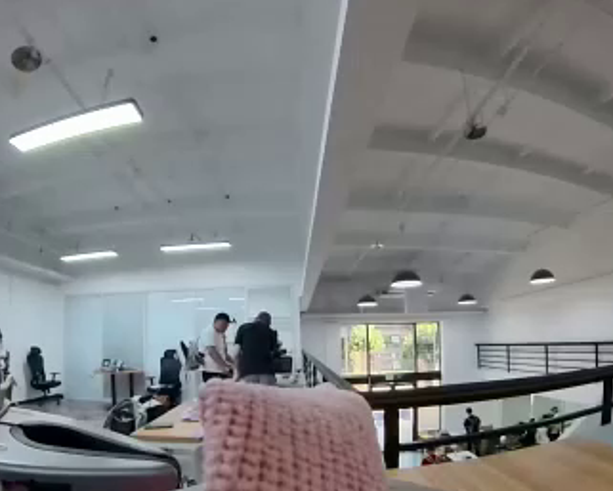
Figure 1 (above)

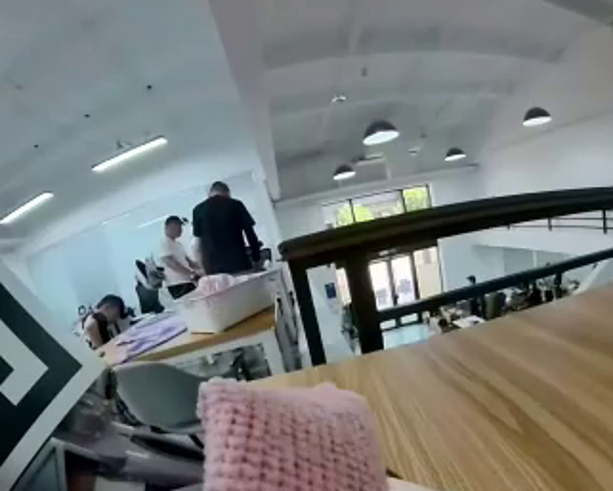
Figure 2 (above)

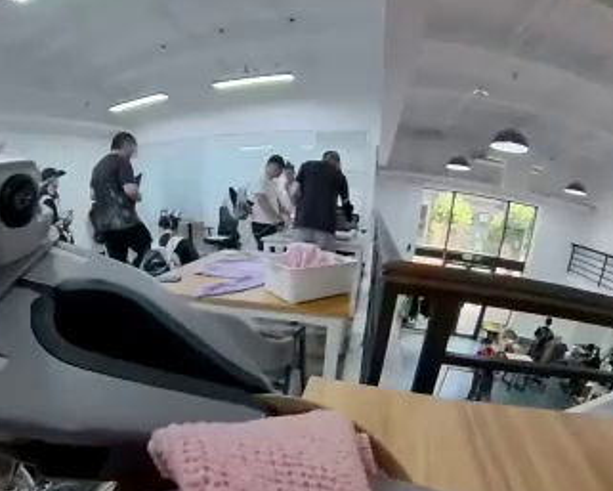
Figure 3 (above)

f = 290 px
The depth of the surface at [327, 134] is five hundred twenty-two centimetres.
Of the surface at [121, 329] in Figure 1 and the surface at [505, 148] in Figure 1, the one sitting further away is the surface at [121, 329] in Figure 1.
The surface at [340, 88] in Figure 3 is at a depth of four hundred eighty-two centimetres.
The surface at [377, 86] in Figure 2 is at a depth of five hundred twenty-three centimetres.
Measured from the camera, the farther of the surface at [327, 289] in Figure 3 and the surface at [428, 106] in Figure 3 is the surface at [428, 106] in Figure 3.
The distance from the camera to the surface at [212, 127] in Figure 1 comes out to three hundred sixty-five centimetres.
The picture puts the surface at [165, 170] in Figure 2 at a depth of five hundred centimetres.
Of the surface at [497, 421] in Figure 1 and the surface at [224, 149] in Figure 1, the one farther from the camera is the surface at [497, 421] in Figure 1.
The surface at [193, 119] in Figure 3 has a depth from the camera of five hundred fifty-seven centimetres.
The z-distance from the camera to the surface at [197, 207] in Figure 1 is five hundred thirty-one centimetres.
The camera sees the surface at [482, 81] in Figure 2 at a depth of five hundred thirty centimetres.
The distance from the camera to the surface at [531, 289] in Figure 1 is five hundred ninety-eight centimetres.
